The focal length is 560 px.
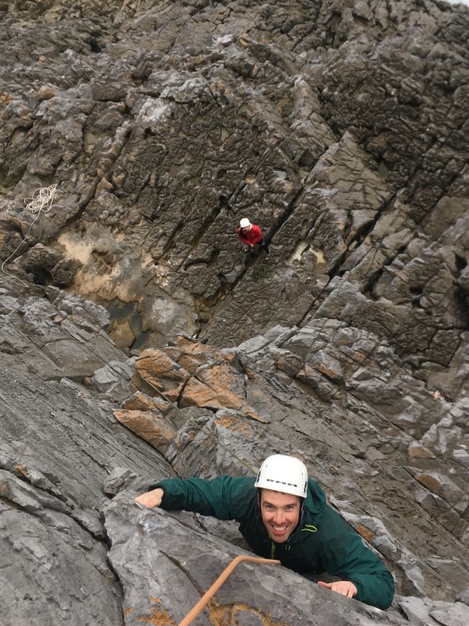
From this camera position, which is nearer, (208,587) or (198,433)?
(208,587)

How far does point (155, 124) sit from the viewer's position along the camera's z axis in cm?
1830

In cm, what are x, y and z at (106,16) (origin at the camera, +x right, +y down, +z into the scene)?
(-639, -1483, 2758)

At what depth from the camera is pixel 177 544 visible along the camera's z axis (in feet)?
16.5

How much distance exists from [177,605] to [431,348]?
12.0m

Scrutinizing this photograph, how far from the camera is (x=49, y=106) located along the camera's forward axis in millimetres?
19595

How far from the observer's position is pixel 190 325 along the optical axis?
16.7 meters

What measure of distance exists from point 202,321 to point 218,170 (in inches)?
193

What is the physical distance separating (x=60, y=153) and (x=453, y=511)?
51.8ft

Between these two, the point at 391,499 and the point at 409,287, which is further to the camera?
the point at 409,287

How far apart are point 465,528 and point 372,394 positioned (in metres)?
3.32

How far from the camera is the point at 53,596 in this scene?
4.27m

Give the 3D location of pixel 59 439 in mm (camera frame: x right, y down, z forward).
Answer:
(-2426, 1743, 7940)

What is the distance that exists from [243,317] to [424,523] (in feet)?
24.6

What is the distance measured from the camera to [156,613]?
4477 millimetres

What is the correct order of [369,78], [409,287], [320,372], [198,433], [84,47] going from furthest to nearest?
[84,47], [369,78], [409,287], [320,372], [198,433]

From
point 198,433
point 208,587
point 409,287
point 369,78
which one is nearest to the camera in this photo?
point 208,587

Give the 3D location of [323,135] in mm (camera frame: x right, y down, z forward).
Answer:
(2895, -5750, 17943)

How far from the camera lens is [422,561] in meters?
9.79

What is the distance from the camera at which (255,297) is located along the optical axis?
1644 centimetres

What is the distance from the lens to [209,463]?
28.4ft

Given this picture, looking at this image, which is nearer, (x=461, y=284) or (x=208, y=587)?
(x=208, y=587)

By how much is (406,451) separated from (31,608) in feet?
30.9
